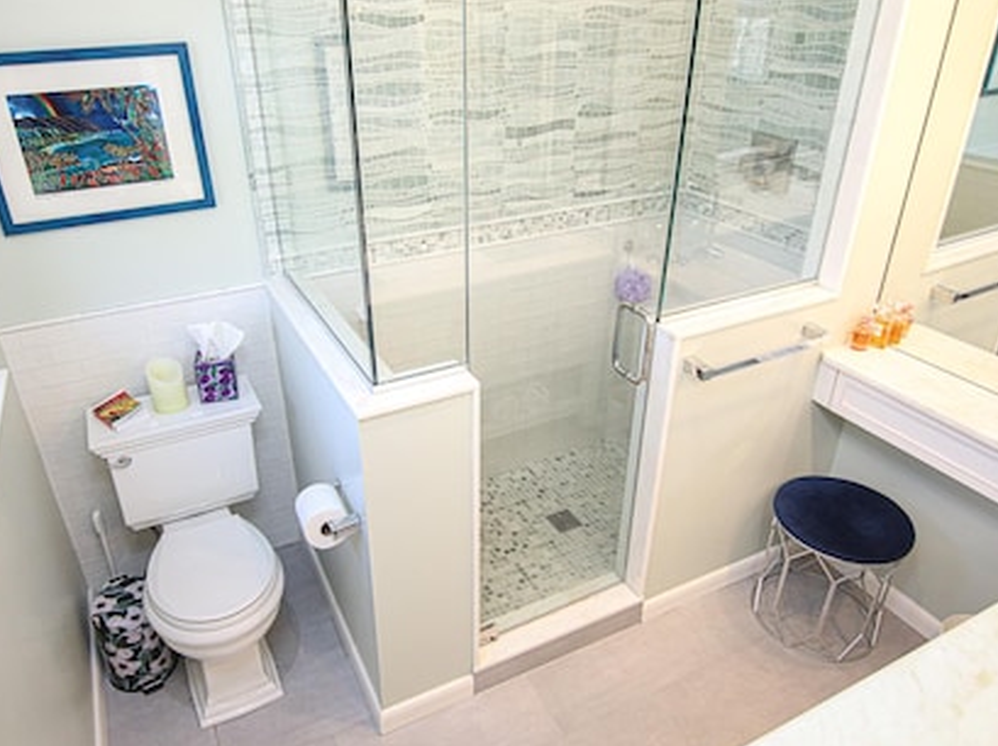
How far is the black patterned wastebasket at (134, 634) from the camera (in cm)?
240.0
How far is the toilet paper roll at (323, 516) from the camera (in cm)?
193.6
